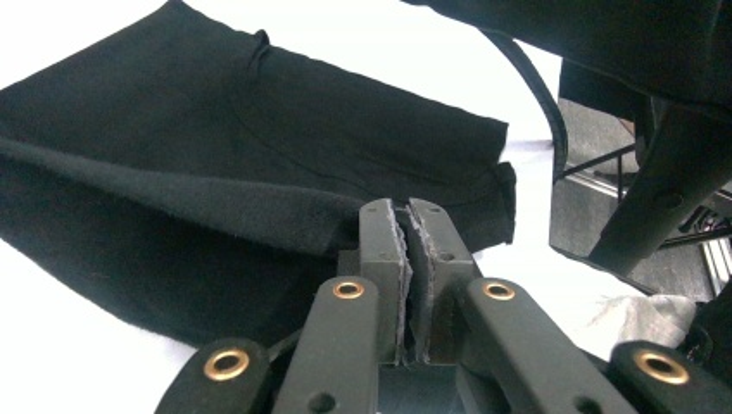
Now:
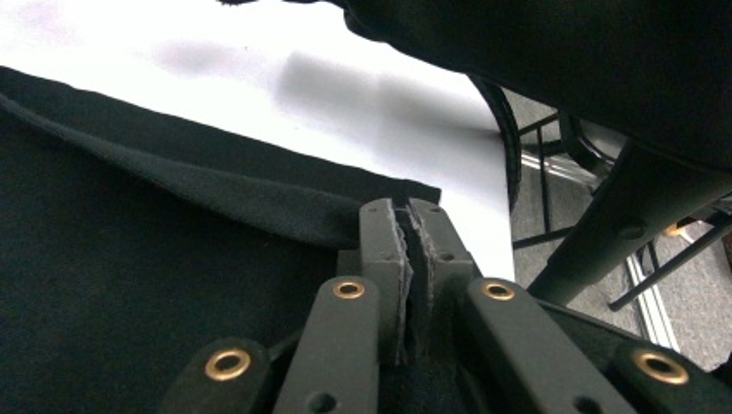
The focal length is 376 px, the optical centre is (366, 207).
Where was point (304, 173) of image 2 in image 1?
[426, 109]
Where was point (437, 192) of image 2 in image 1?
[503, 129]
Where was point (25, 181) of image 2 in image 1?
[294, 97]
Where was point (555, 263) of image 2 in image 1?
[606, 236]
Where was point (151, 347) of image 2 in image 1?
[356, 164]
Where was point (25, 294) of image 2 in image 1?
[303, 136]
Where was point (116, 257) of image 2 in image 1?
[337, 130]
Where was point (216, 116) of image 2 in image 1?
[376, 80]
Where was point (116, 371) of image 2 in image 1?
[343, 169]
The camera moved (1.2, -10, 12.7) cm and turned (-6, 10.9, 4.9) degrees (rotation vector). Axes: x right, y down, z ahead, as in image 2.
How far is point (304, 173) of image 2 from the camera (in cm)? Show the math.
In image 1: (426, 109)
Lens distortion: small
Corrected for the turn = (426, 109) rotated by (6, -10.9, -4.9) degrees = (344, 65)
Shift in y = 65 − 173 = -108 px
Pixels from centre = 65 − 207 = -142 px
Depth = (focal length × move down − pixels from centre × move ahead) / shift = (376 × (-10) − (-142) × 12.7) / (-108) = (-3760 − (-1803.4)) / (-108) = -1956.6 / (-108) = 18.1 cm
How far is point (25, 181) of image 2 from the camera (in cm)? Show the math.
In image 1: (294, 97)
Lens distortion: small
Corrected for the turn = (294, 97) rotated by (6, -10.9, -4.9) degrees = (200, 55)
Shift in x = 200 − 25 = 175 px
Pixels from centre = 200 − 366 = -166 px
Depth = (focal length × move right − pixels from centre × move ahead) / shift = (376 × 1.2 − (-166) × 12.7) / 175 = (451.2 − (-2108.2)) / 175 = 2559.4 / 175 = 14.6 cm
